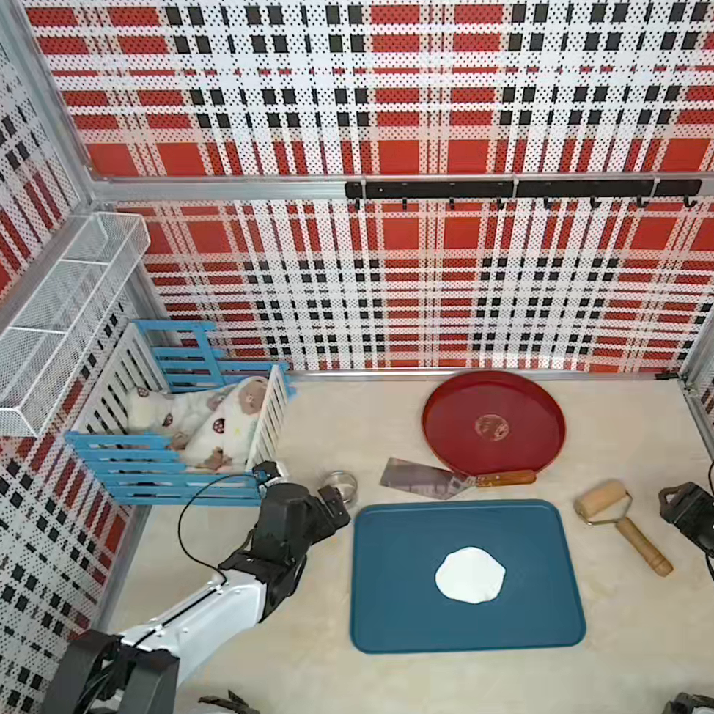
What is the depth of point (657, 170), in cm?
91.5
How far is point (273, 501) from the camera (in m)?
0.684
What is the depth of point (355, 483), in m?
1.023
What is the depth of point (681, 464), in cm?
107.7
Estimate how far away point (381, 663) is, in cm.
84.2
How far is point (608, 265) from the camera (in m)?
1.072
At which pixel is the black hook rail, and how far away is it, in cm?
(639, 190), 90.5 cm
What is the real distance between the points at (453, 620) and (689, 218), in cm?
83.5
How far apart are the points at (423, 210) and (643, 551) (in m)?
0.723
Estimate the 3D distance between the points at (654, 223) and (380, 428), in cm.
65.8
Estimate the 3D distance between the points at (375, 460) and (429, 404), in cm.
18.1
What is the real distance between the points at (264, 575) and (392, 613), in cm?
30.6
